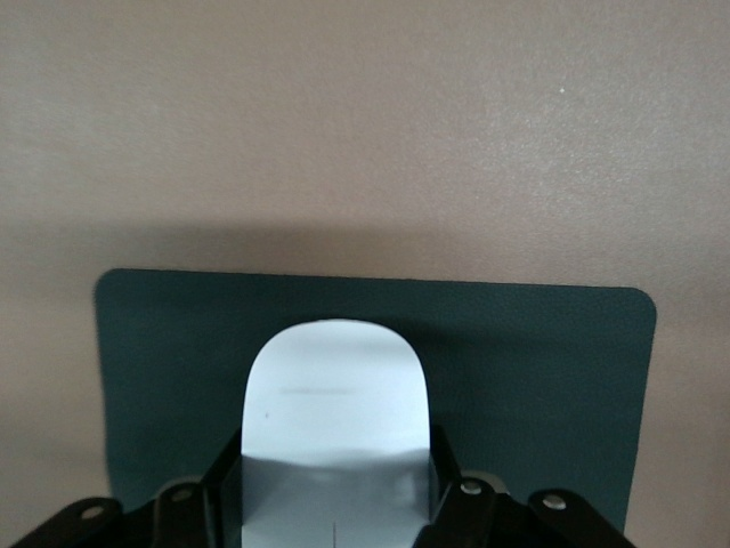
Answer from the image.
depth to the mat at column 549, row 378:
16.2 cm.
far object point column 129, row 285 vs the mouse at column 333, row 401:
Point column 129, row 285.
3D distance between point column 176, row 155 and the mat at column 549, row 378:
15.6 cm.
